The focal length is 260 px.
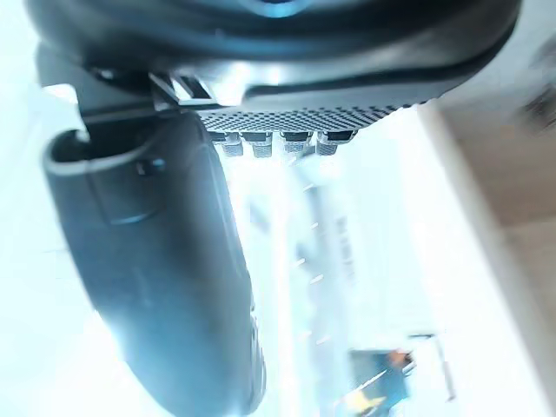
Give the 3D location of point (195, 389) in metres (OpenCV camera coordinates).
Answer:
(-0.021, 0.044, 0.064)

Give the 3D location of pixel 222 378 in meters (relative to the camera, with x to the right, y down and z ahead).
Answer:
(-0.015, 0.042, 0.065)

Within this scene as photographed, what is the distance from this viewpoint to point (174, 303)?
0.05 m

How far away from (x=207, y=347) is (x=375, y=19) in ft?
0.23

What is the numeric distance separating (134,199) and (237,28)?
32mm

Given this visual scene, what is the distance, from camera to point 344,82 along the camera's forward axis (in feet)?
0.18

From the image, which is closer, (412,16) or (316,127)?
(412,16)

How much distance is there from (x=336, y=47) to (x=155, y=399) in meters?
0.09

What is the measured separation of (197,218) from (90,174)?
0.02 meters

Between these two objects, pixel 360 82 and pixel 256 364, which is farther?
pixel 256 364

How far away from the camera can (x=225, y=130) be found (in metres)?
0.08

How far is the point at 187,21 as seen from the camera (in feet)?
0.13

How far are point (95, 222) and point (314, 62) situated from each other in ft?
0.16

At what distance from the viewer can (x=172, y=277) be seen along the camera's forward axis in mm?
51

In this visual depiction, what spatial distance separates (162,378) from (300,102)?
0.07 m

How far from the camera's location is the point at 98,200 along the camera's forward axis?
4.3 cm

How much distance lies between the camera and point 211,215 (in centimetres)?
5.3

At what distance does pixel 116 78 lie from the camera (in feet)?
0.14

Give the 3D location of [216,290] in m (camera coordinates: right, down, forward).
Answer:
(-0.014, 0.017, 0.057)

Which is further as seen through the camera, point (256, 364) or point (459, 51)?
point (256, 364)

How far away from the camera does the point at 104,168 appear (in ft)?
0.13
